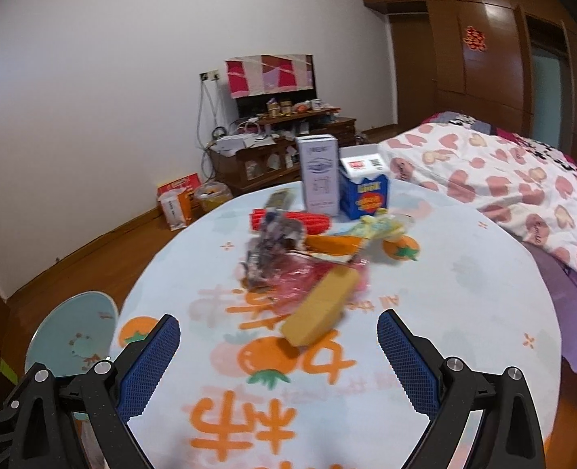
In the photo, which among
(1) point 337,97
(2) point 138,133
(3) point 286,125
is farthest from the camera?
(1) point 337,97

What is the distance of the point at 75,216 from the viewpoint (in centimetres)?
143.7

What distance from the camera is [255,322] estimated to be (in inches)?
9.87

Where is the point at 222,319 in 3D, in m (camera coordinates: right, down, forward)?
(-0.072, 0.092, 0.256)

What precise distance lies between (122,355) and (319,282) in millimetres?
207

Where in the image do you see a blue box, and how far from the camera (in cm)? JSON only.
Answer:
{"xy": [365, 189], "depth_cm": 37.1}

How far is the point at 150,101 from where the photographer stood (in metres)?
1.527

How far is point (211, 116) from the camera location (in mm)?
1907

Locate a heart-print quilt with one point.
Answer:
[501, 181]

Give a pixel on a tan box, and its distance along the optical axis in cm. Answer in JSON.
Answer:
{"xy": [321, 307], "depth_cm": 21.6}

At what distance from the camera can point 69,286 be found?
1248 millimetres

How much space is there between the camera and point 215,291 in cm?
29.1

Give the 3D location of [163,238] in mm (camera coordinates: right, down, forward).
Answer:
(-880, 24, 1608)

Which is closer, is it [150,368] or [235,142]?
[150,368]

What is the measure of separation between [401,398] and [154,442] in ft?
0.693

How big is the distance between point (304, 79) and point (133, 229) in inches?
82.92

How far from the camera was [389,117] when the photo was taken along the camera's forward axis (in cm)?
362.3

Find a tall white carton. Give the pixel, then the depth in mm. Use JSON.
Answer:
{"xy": [317, 173], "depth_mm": 370}

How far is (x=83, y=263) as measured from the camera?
4.799 ft

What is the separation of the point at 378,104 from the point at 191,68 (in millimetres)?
2832

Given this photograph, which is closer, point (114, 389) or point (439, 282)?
point (114, 389)
